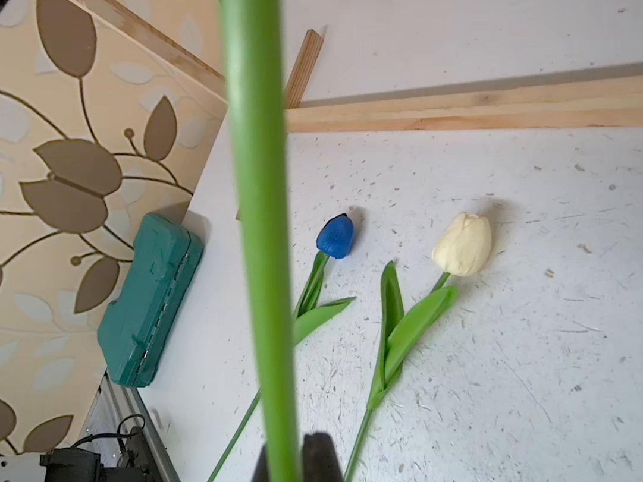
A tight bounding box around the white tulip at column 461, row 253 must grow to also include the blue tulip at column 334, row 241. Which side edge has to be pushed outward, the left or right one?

left

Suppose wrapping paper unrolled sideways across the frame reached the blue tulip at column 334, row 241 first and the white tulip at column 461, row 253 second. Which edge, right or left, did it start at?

left

